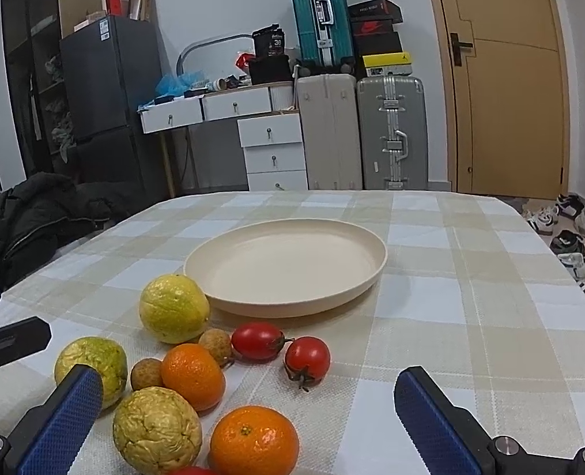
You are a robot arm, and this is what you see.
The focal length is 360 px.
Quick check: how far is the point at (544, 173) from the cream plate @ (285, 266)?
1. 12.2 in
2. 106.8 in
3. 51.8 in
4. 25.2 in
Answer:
2. 106.8 in
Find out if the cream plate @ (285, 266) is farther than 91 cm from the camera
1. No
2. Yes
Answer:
1. No
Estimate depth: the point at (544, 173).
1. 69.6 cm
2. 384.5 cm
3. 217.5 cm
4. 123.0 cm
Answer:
3. 217.5 cm
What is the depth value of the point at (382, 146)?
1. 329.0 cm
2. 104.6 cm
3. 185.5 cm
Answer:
3. 185.5 cm
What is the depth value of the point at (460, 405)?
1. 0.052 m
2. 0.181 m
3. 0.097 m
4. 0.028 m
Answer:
2. 0.181 m
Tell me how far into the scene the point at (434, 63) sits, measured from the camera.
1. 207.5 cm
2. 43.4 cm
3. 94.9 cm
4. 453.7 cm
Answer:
1. 207.5 cm
